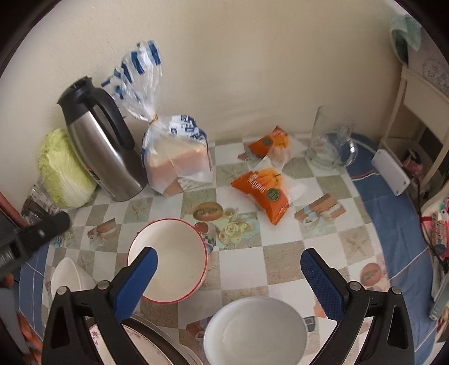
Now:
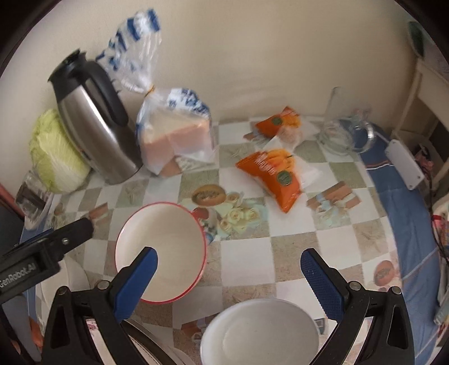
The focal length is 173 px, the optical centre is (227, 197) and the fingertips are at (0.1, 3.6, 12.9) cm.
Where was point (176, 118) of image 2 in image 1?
[177, 144]
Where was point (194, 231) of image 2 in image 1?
[196, 242]
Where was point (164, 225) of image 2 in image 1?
[170, 238]
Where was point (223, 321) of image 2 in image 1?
[223, 317]
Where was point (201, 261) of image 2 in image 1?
[203, 267]
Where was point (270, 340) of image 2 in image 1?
[265, 336]
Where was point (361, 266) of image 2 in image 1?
[346, 269]
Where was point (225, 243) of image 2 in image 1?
[223, 252]
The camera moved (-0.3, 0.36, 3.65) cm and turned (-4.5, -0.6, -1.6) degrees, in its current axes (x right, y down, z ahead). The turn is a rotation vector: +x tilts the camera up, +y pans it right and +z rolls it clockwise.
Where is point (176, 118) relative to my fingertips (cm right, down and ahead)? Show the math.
Match in image 1: (177, 144)
Lens distortion: too large to triangulate
Depth ≈ 21.1 cm
Right of the camera ≈ -7.1 cm
Down from the camera ≈ -10.8 cm
From the fingertips = (right, down, depth) - fingertips = (-7.1, -10.8, 21.1) - (0.1, 3.6, 12.9) = (-7.2, -14.4, 8.2) cm
Between the fingers? no
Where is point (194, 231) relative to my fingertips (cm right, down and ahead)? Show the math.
Match in image 1: (196, 242)
Lens distortion: small
Without the rotation = (196, 242) rotated by (4.5, 0.6, 1.6) degrees = (197, 227)
Shift in y = 227 - 231 = -4 px, too small to triangulate
Depth ≈ 17.9 cm
Right of the camera = (x - centre x) * depth / focal length = (194 - 227) * 17.9 / 173 = -3.4 cm
Down from the camera = (y - centre y) * depth / focal length = (231 - 197) * 17.9 / 173 = 3.5 cm
From the fingertips = (right, down, depth) - fingertips = (-3.4, 3.5, 17.9) - (0.1, 3.6, 12.9) = (-3.5, -0.1, 5.0) cm
Between the fingers? no
